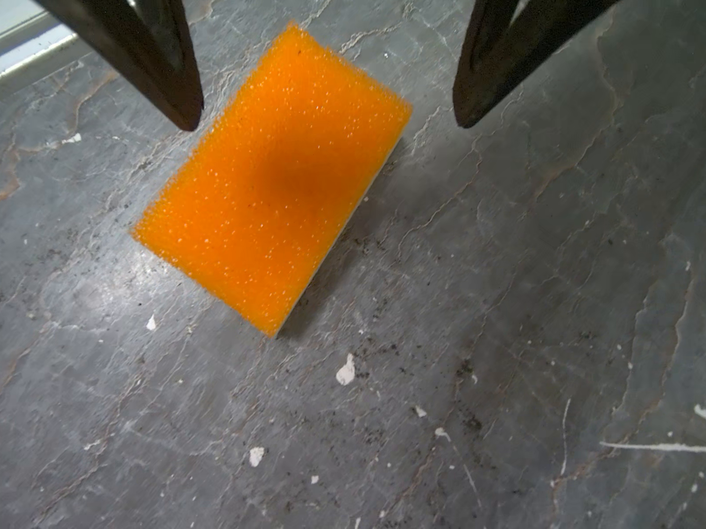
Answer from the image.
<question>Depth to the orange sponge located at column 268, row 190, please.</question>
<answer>Around 0.122m</answer>
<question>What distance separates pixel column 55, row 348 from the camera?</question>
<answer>Around 0.116m</answer>
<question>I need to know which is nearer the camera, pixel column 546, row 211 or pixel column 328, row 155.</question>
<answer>Pixel column 328, row 155</answer>
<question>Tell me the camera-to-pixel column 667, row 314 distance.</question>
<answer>Around 0.168m</answer>
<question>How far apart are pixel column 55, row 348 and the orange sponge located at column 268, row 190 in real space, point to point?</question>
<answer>Around 0.113m</answer>
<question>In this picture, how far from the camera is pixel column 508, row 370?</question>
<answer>Around 0.149m</answer>
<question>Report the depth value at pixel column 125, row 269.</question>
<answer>Around 0.126m</answer>
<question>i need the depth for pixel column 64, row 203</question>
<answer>Around 0.126m</answer>
